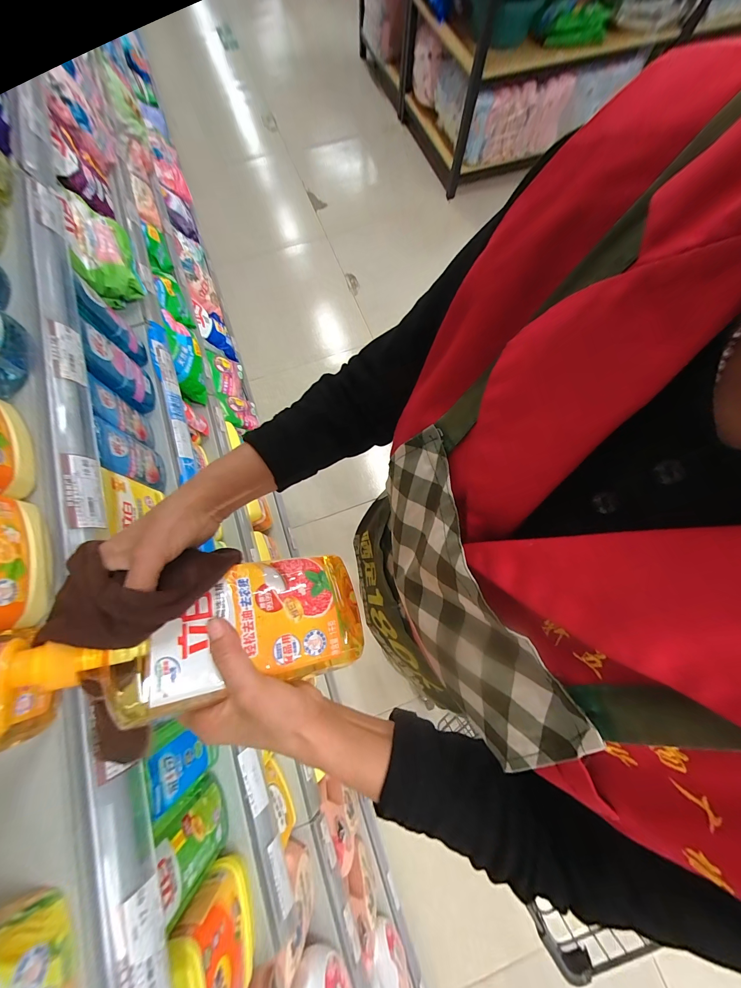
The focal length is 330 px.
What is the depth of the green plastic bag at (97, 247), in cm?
75.0
